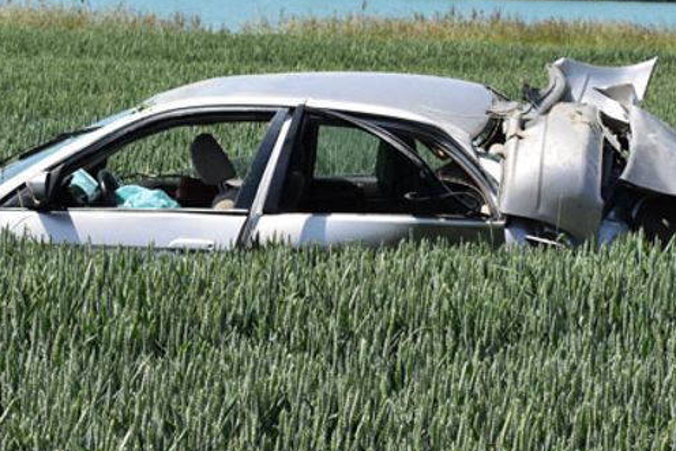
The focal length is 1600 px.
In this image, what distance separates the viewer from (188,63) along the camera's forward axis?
25680mm

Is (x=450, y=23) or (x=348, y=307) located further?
(x=450, y=23)

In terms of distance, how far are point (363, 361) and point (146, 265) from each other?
1554mm

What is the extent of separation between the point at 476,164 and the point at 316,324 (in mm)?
1139

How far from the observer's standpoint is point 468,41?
109 feet

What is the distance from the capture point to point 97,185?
805 centimetres

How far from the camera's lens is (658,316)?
703 centimetres

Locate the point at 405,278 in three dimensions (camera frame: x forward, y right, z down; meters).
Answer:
(7.17, 0.30, 0.24)

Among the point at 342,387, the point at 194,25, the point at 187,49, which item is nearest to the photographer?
the point at 342,387

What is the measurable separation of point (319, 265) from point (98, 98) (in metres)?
12.3

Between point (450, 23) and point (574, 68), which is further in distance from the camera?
point (450, 23)

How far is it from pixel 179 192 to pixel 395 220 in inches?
49.3

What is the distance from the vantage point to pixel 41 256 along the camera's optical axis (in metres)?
7.37

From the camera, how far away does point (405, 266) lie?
7.26 meters

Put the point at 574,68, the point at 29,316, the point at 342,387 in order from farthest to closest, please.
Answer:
the point at 574,68 > the point at 29,316 > the point at 342,387

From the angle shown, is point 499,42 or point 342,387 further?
point 499,42

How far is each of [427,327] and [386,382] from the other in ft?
3.09

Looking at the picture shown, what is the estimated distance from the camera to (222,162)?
8080 millimetres

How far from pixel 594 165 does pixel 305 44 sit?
22916 mm

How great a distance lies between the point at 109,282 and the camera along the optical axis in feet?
22.9

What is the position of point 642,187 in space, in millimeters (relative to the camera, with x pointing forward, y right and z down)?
(7503, 1415, -179)

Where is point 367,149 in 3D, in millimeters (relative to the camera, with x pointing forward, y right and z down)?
(7890, 144, -376)

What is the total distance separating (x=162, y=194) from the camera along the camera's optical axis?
26.3 ft
